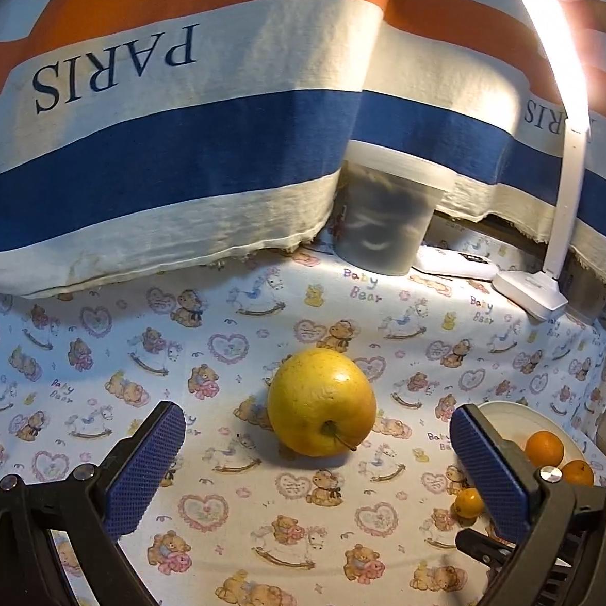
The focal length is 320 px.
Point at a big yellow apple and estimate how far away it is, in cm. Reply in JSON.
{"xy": [321, 397], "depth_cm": 22.3}
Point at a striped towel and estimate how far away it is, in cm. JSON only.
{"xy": [123, 123], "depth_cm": 15.0}
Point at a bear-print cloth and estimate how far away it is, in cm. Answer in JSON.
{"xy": [252, 540], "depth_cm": 17.4}
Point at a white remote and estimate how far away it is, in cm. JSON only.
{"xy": [432, 260], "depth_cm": 30.9}
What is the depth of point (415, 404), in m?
0.33
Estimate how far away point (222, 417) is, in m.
0.27
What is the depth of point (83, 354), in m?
0.25
